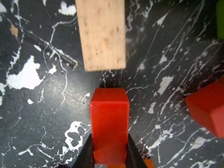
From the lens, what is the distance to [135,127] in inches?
4.54

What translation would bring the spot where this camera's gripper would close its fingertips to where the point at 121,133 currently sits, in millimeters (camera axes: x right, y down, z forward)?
(7, -15, -20)

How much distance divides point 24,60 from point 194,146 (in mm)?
223

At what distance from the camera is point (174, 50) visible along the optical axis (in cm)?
9.3

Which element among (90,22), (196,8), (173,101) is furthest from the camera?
(173,101)

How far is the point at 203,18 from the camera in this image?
87mm

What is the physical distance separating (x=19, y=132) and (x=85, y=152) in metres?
0.105

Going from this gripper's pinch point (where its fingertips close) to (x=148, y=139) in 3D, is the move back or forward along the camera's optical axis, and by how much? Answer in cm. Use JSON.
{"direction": "forward", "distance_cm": 2.5}

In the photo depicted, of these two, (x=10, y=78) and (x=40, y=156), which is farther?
(x=40, y=156)

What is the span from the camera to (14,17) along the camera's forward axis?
84mm

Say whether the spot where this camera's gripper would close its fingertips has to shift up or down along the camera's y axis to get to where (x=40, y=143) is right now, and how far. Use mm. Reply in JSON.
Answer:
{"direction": "down", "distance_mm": 19}

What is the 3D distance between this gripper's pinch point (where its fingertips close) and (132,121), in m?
0.032

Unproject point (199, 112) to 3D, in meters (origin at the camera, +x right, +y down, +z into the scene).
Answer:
(0.085, 0.025, 0.091)

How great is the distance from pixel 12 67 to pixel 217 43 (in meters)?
0.205

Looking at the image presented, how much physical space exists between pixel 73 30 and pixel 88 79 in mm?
44

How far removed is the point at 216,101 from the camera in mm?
84

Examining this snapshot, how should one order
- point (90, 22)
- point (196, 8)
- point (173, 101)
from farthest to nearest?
1. point (173, 101)
2. point (196, 8)
3. point (90, 22)

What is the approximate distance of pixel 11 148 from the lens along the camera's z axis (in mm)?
120

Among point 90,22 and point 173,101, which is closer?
point 90,22

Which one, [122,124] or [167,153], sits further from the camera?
[167,153]

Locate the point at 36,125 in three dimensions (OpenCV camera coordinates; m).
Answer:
(-0.091, 0.046, 0.112)

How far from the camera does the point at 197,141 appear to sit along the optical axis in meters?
0.123

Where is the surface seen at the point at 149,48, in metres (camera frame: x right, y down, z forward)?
(0.037, -0.032, 0.093)

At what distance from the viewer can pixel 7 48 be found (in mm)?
90

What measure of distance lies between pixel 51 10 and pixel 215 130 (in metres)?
0.174

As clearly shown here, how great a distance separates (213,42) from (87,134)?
163 millimetres

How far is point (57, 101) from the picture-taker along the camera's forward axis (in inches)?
4.13
